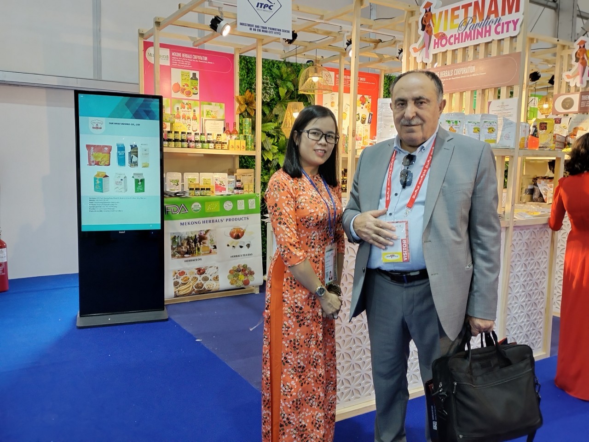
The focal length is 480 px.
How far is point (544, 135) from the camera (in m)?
4.23
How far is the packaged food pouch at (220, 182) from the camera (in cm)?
589.5
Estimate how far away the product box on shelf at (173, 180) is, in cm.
560.5
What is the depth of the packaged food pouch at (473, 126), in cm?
316.0
